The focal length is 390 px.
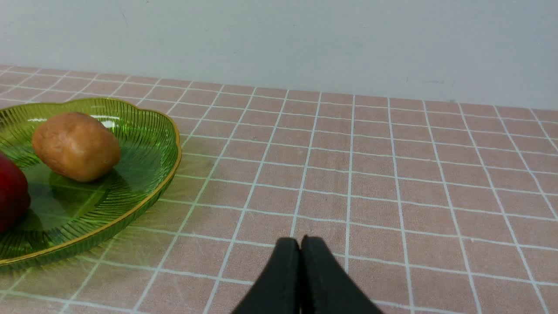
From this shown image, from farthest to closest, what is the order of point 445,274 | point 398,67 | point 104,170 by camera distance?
1. point 398,67
2. point 104,170
3. point 445,274

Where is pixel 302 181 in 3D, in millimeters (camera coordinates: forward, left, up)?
(385, -15, -17)

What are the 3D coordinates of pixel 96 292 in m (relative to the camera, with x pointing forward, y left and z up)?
(0.276, 0.133, -0.089)

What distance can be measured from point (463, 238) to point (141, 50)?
0.49m

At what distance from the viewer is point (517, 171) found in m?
0.41

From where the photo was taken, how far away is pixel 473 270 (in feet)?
0.98

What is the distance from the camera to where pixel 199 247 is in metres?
0.31

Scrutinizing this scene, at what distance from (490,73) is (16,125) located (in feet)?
1.82

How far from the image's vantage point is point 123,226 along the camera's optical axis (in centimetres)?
30.1

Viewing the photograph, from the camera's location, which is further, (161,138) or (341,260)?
(161,138)

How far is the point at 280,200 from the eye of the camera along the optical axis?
361 mm

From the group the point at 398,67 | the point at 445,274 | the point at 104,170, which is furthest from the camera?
the point at 398,67

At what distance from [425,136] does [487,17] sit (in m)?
0.16

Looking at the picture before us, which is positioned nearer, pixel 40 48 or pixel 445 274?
pixel 445 274

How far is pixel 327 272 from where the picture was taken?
9.2 cm

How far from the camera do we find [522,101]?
524 mm

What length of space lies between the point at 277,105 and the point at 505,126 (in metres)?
0.28

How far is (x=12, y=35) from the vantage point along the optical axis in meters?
0.59

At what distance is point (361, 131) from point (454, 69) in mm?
159

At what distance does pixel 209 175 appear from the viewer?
1.284 feet

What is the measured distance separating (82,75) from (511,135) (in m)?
0.59

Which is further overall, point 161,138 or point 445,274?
point 161,138

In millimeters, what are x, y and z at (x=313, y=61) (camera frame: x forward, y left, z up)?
(538, -36, 140)
